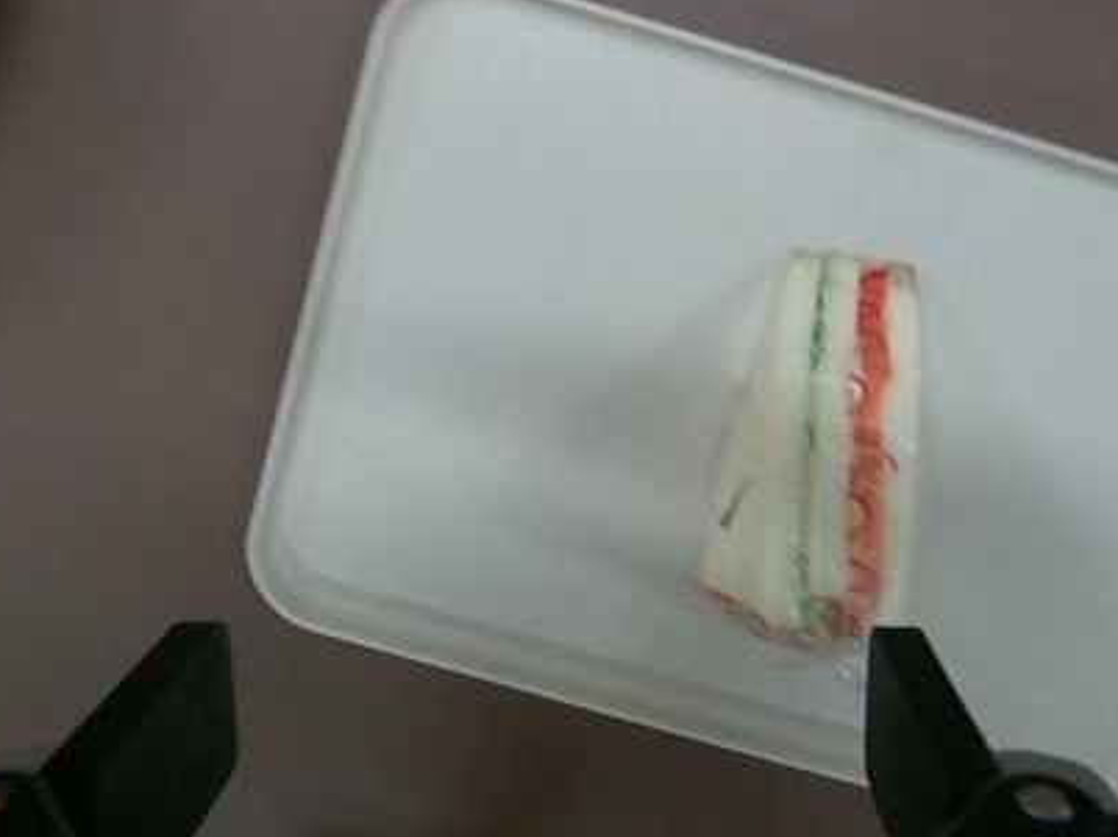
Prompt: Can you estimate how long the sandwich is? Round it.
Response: around 14 centimeters

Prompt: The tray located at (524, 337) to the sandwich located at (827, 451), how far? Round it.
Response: around 12 centimeters

